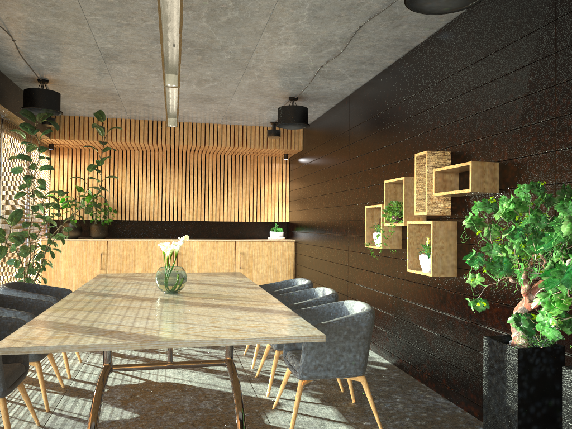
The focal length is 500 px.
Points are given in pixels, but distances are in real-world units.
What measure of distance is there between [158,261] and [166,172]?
2.00 metres

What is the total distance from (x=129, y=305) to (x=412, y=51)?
3.85 metres

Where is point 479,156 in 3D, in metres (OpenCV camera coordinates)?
(1.61, -0.48, 4.12)

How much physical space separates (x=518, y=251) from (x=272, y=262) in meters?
7.38

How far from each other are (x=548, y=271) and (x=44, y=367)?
5.11 meters

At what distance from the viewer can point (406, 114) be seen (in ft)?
17.8

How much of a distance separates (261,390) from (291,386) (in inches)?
12.2

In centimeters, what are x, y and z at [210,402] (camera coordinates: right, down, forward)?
(-67, 167, 440)

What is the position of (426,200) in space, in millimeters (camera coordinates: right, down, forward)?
(1273, -124, 4489)

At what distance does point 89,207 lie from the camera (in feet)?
25.2

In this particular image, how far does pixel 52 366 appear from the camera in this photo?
464cm

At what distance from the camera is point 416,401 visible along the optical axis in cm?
447

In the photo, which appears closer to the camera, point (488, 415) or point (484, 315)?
point (488, 415)

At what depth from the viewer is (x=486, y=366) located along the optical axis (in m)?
3.14

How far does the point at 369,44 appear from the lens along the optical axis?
17.1 ft

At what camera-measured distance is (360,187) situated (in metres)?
6.78

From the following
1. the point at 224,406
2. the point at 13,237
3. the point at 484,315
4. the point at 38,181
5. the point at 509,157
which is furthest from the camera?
the point at 38,181

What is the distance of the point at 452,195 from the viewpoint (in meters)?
4.23

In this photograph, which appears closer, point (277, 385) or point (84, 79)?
point (277, 385)

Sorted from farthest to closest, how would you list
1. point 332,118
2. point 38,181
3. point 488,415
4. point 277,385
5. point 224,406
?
1. point 332,118
2. point 38,181
3. point 277,385
4. point 224,406
5. point 488,415

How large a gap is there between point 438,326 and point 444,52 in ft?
8.53

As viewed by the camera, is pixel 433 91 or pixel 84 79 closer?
pixel 433 91

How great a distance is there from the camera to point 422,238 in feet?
15.9
